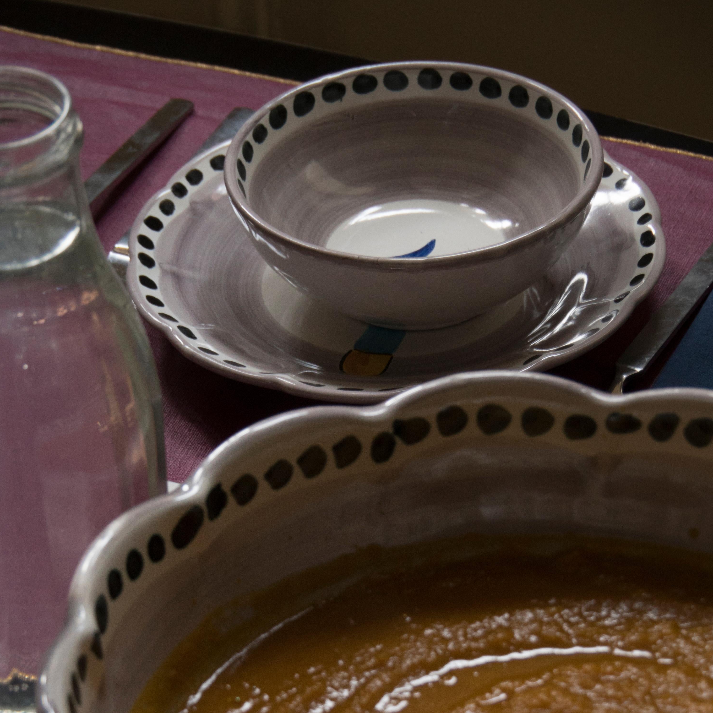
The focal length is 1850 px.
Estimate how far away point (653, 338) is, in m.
0.706
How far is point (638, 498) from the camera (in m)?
0.600
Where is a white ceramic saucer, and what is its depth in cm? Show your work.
Pixel: (357, 355)
Opposite edges: (133, 293), (639, 297)
Apparent span = √((639 − 133)² + (297 − 293)²) = 506 px
True span ≈ 19.8 cm
Depth = focal length × true span ÷ apparent span = 1850 × 19.8 ÷ 506 = 72.4 cm
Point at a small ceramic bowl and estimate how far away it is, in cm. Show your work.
Pixel: (413, 187)
Opposite edges: (232, 197), (599, 177)
Apparent span = √((599 − 232)² + (197 − 177)²) = 368 px
True span ≈ 15.2 cm
Depth = focal length × true span ÷ apparent span = 1850 × 15.2 ÷ 368 = 76.4 cm
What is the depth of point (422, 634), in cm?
58.5
